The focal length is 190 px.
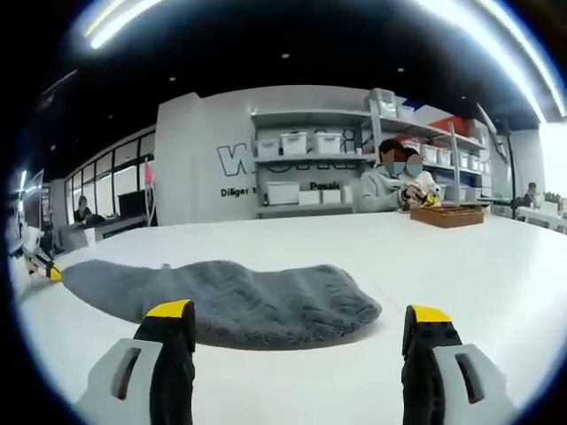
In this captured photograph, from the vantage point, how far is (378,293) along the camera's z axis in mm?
242

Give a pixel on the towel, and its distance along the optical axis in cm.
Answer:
(230,297), 22.1 cm

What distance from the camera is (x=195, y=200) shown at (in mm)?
2521

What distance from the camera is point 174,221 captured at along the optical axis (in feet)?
8.128

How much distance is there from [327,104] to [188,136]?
7.158 feet

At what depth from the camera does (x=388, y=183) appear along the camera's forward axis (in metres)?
1.241

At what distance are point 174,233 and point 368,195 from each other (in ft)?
4.042

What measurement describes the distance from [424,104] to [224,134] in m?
3.758

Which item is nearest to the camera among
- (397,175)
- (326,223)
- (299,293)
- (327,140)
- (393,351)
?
(393,351)

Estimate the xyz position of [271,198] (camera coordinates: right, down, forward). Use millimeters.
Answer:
(-272, -277, 2249)

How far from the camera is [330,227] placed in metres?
0.699

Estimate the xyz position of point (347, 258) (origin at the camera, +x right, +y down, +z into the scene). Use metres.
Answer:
(0.116, 0.081, 0.390)

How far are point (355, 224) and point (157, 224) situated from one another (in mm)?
2991

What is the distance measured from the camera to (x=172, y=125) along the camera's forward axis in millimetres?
2213

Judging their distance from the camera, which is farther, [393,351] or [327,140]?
[327,140]

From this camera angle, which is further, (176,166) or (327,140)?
(176,166)

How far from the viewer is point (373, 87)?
2.327 m

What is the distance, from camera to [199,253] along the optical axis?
0.465 m
